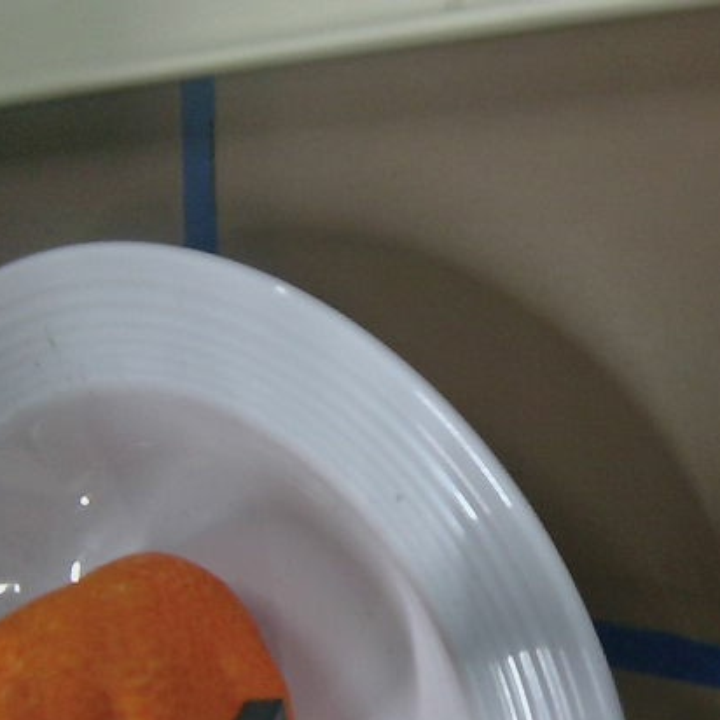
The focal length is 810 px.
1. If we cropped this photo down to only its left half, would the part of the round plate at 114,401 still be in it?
yes
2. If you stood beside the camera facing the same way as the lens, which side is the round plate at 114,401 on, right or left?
left
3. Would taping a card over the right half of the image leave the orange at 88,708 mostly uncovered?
yes
